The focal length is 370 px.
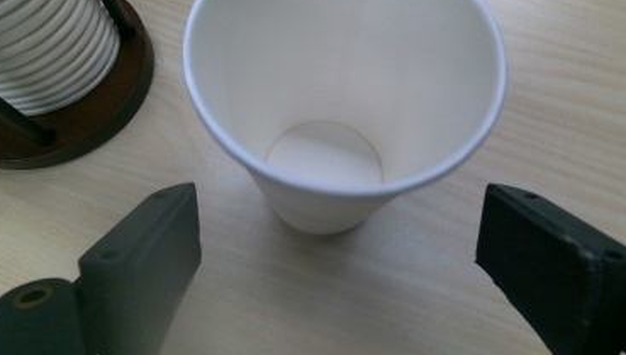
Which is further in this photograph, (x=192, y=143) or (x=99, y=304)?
(x=192, y=143)

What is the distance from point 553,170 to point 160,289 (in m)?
0.171

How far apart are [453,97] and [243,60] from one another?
0.212ft

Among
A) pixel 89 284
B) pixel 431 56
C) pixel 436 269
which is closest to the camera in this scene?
pixel 89 284

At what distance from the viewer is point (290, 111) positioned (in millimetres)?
159

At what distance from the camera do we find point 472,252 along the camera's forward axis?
6.07 inches

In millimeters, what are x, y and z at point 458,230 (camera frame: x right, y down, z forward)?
(62, 22, 157)

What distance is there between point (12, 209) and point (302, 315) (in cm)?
13.4

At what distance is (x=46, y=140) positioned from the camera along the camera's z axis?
155 millimetres

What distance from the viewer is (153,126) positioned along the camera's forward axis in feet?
0.572

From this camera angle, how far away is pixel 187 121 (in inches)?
6.91

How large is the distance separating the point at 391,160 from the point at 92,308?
0.121 metres

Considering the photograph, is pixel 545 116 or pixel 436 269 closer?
pixel 436 269

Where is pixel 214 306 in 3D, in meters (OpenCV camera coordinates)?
(-0.039, 0.051, 0.146)

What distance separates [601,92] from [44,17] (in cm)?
25.1

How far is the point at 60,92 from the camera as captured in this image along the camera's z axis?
0.156 m

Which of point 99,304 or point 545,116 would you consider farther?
point 545,116

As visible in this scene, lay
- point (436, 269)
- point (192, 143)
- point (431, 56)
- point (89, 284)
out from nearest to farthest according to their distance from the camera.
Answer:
point (89, 284) → point (431, 56) → point (436, 269) → point (192, 143)

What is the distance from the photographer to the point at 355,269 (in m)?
0.151

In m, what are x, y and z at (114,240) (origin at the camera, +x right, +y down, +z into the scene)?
(-0.038, 0.012, 0.070)

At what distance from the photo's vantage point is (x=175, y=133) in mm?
173

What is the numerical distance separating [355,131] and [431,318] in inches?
3.39

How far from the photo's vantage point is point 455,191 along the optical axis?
163 millimetres
